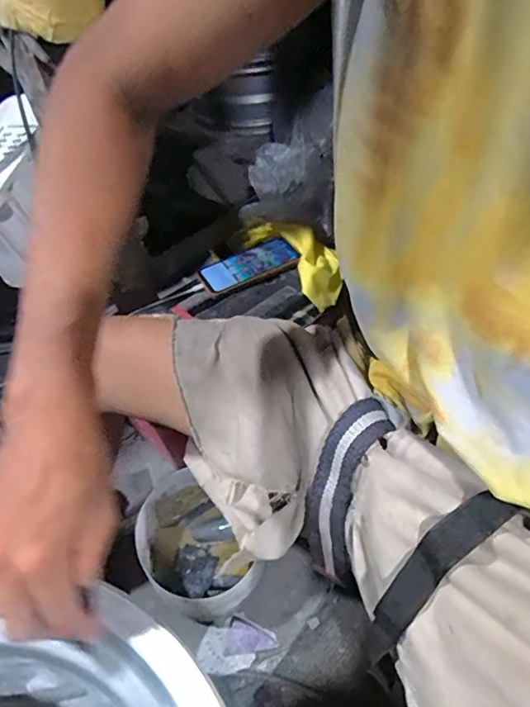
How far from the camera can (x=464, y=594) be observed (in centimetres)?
30.7

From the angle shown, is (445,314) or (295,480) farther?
(295,480)

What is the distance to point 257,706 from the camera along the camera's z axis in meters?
0.544

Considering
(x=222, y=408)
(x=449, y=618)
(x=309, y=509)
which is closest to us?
(x=449, y=618)

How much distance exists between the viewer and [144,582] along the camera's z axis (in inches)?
25.99

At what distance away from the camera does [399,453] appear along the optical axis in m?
0.354

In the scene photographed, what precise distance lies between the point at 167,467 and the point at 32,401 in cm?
49.8

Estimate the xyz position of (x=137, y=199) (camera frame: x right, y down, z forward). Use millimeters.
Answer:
(-93, -112, 370)

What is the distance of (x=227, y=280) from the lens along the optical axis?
79.1 centimetres

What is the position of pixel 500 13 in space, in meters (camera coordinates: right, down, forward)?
(0.091, -0.131, 0.195)

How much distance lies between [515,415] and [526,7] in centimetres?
18.6

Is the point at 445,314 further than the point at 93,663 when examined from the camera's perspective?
No

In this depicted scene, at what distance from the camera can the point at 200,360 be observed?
53.3 centimetres

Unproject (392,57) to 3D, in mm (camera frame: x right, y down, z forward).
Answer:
(59, -137, 235)

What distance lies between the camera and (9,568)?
29.6 centimetres

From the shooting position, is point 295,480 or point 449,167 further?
point 295,480

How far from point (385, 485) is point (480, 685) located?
0.395 ft

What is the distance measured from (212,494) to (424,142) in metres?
0.509

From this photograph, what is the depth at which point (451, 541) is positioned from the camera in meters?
0.307

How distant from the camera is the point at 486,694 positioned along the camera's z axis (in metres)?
0.279

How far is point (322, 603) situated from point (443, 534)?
0.365 m

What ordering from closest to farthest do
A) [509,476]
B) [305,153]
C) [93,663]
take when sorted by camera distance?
1. [509,476]
2. [93,663]
3. [305,153]

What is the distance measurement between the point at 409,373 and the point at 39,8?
474 mm
